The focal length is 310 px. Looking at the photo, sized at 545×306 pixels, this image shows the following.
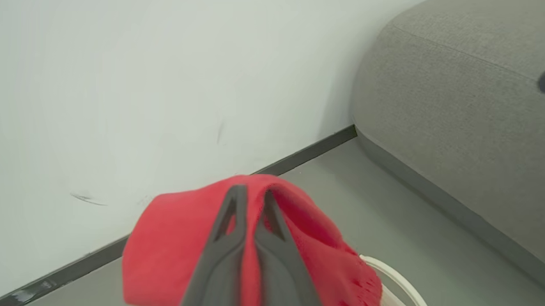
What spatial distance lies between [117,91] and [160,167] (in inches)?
6.75

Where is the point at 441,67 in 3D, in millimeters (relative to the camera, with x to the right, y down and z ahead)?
(251, -127, 481)

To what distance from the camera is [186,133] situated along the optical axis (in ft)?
1.801

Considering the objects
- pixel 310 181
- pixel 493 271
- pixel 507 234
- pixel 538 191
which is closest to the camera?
pixel 538 191

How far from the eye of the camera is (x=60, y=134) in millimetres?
429

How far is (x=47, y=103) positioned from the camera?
1.297ft

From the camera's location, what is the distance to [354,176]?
2.466ft

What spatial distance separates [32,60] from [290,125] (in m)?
0.467

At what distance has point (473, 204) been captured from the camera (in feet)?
1.714

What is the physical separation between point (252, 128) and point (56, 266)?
458mm

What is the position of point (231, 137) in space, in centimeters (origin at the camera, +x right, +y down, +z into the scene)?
(-8.1, -3.0, 61.4)

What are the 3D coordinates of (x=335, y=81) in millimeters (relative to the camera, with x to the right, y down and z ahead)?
(133, -152, 676)

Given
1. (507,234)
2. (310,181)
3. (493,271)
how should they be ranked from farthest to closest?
1. (310,181)
2. (493,271)
3. (507,234)

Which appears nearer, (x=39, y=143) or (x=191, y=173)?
(x=39, y=143)

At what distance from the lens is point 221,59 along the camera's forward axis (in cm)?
50.0

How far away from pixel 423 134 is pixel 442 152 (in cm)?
4.0

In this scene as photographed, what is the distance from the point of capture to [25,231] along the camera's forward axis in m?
0.487

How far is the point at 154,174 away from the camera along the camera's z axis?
565 millimetres

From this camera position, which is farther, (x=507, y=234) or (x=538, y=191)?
(x=507, y=234)

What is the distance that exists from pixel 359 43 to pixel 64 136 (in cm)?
55.5

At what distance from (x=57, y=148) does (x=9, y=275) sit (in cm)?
28.1

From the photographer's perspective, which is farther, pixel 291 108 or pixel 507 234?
pixel 291 108

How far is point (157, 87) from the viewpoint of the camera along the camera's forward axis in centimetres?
46.9
